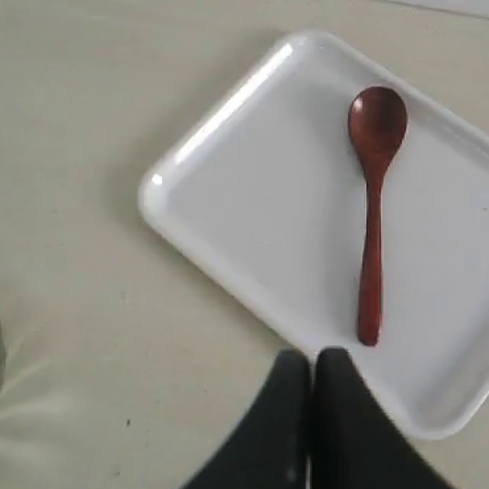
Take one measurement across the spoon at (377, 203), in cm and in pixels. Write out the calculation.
True size: about 17.2 cm
Opposite edges: (377, 86), (377, 340)
Apparent size = 340 - 86 = 254 px
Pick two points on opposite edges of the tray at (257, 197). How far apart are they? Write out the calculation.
True size: about 18.9 cm
Opposite edges: (279, 333), (450, 113)
Apparent size = sqrt((450 - 279)^2 + (333 - 113)^2) = 279 px
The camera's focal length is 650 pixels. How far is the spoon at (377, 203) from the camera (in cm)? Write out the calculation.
Depth = focal length * true size / apparent size = 650 * 17.2 / 254 = 44.0 cm
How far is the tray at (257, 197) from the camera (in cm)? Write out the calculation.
Depth = focal length * true size / apparent size = 650 * 18.9 / 279 = 44.0 cm
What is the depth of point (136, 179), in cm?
45.1
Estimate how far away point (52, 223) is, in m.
0.442
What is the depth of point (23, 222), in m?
0.443
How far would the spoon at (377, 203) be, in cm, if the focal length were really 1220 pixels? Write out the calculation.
Depth = focal length * true size / apparent size = 1220 * 17.2 / 254 = 82.6 cm
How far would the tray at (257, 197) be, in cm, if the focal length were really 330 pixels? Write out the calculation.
Depth = focal length * true size / apparent size = 330 * 18.9 / 279 = 22.4 cm
